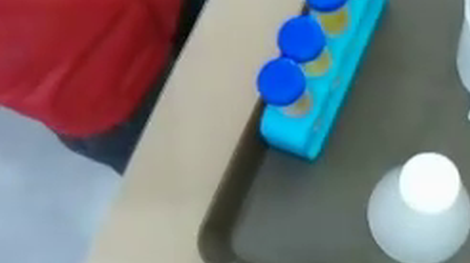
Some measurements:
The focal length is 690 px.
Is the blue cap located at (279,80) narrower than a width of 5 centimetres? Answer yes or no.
Yes.
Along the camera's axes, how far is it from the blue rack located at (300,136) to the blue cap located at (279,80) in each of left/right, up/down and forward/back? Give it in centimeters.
left by 1.8, up by 3.3 and back by 5.5
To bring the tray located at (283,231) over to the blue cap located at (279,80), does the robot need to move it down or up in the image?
up
